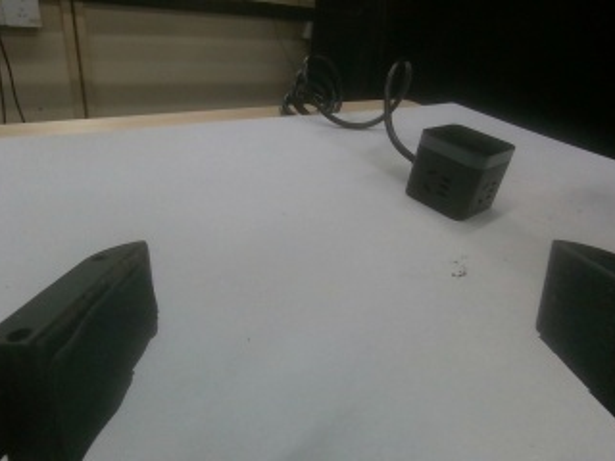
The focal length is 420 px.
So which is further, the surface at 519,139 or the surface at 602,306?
The surface at 519,139
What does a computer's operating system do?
It manages the computer's hardware and lets other programs run on it.
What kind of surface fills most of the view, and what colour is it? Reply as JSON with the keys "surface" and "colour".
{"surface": "tabletop", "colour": "white"}
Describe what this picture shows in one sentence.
A dark cube-shaped power outlet with a coiled black cord sits on a pale table, with two dark gripper fingers at the left and right edges.
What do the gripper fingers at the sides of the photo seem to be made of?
Dark plastic or rubber
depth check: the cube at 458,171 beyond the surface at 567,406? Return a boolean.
True
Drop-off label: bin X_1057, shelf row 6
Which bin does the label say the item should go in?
The item should go in bin X_1057.
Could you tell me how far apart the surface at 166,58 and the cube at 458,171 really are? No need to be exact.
141 cm
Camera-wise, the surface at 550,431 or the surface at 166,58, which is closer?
The surface at 550,431
